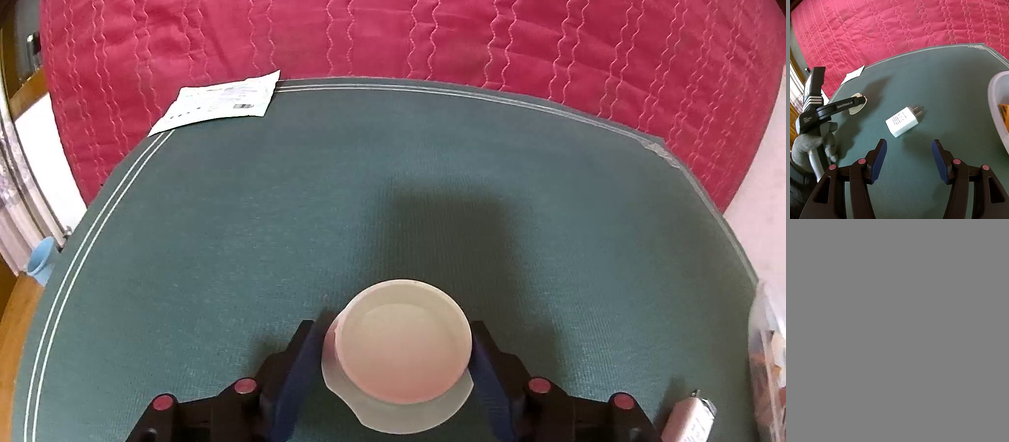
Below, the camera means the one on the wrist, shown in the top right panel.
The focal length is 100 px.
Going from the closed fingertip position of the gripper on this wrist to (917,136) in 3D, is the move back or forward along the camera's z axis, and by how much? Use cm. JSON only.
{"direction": "forward", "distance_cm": 2.4}

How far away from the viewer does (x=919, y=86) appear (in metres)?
0.23

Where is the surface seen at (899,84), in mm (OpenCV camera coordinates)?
(-1, -65, 266)

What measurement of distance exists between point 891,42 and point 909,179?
0.52 meters

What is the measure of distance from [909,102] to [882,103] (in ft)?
0.22

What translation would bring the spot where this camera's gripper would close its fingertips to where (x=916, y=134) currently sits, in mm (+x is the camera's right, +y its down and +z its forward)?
(13, -4, 26)

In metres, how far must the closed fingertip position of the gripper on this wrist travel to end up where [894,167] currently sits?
0.04

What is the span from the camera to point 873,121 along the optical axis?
0.682 feet

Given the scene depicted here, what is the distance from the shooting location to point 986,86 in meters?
0.16

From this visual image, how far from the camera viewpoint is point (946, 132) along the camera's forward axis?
0.447 feet

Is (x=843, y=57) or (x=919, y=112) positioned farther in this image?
(x=843, y=57)

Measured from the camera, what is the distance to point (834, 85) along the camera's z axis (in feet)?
2.20

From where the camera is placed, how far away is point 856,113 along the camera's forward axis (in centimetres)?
25.3

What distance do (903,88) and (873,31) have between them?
0.39 meters

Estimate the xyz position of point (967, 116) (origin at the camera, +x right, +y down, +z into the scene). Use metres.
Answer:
(0.106, 0.010, 0.137)

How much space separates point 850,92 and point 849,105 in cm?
21.8

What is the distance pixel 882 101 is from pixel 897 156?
0.14 metres

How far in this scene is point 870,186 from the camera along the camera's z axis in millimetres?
120

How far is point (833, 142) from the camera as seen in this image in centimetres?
17.0

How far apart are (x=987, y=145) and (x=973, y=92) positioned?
109 mm

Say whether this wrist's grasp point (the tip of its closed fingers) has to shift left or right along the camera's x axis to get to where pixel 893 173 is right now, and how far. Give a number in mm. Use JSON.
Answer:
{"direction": "left", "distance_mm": 23}

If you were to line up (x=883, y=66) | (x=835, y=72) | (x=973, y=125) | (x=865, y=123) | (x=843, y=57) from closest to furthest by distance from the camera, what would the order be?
(x=973, y=125) → (x=865, y=123) → (x=883, y=66) → (x=843, y=57) → (x=835, y=72)

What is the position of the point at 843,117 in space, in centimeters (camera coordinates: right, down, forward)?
(-16.3, 2.2, 26.9)

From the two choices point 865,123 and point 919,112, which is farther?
point 865,123

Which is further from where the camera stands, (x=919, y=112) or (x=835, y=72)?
(x=835, y=72)

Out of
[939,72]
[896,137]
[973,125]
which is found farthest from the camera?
[939,72]

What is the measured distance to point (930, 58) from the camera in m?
0.32
